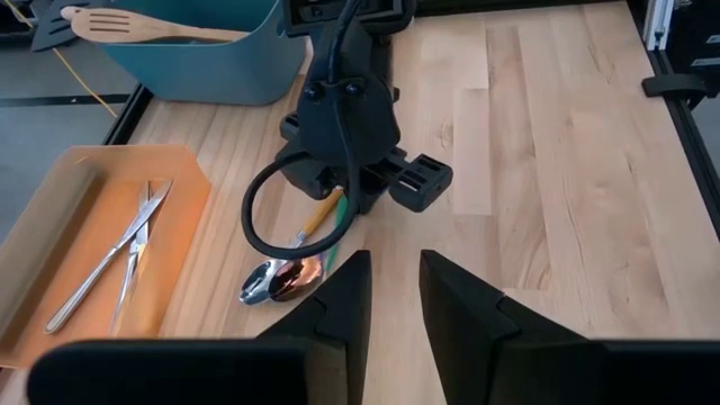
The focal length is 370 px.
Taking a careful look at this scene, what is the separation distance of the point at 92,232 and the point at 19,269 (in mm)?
80

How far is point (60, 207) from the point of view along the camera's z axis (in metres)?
0.46

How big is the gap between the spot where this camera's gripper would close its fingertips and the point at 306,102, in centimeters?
15.0

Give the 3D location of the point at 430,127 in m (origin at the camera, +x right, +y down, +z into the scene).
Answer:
(0.086, -0.101, 0.466)

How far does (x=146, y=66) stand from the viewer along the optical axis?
503 millimetres

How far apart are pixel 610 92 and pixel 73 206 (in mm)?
702

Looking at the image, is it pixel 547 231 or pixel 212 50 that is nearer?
pixel 547 231

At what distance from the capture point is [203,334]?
37.7 centimetres

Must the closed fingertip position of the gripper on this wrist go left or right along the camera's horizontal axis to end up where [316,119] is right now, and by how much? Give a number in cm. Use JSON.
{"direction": "left", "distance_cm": 4.0}

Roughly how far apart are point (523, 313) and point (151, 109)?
65.8 cm

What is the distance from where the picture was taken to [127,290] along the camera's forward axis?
407 millimetres

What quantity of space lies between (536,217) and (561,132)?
0.407 ft

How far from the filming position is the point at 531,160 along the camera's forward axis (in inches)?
16.43

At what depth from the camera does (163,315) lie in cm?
39.4

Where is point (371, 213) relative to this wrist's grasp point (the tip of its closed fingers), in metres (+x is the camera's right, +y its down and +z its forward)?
(0.000, -0.011, 0.306)

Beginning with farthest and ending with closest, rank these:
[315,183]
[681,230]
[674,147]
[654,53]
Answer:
[654,53] > [674,147] > [681,230] > [315,183]

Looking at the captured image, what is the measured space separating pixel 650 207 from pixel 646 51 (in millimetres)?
245

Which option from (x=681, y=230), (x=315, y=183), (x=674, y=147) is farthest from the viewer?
(x=674, y=147)

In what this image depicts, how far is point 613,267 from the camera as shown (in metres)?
0.34

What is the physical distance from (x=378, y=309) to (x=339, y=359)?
31.9 centimetres

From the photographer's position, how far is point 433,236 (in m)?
0.39

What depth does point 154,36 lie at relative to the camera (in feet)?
1.62

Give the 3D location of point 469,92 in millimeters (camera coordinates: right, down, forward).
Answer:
(143, -152, 486)

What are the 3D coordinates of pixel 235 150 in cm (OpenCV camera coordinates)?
(-17.7, -7.8, 50.5)

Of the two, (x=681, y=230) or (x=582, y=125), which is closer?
(x=681, y=230)

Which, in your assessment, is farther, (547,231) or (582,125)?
(582,125)

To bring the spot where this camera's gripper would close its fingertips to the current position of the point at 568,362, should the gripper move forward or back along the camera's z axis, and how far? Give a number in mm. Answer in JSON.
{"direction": "back", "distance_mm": 68}
